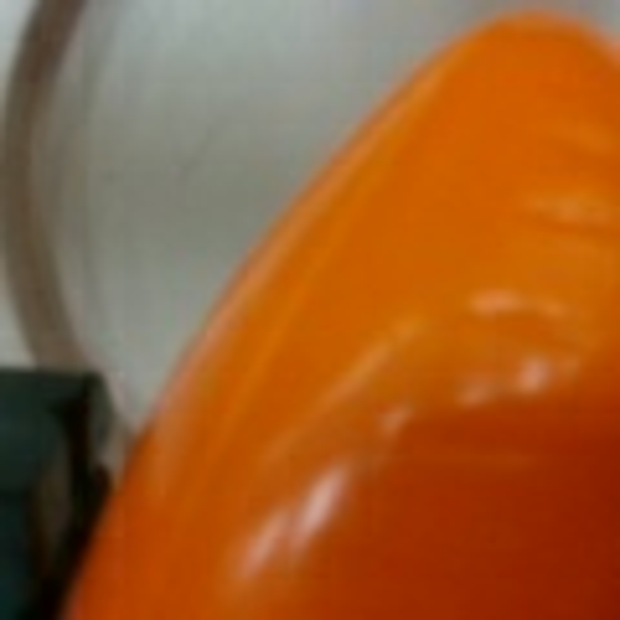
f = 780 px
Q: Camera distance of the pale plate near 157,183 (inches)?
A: 4.2
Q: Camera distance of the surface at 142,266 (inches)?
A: 4.4
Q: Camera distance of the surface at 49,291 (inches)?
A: 4.3
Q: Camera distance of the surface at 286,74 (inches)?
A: 4.1
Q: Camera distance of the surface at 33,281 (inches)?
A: 4.2
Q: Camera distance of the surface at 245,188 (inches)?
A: 4.2
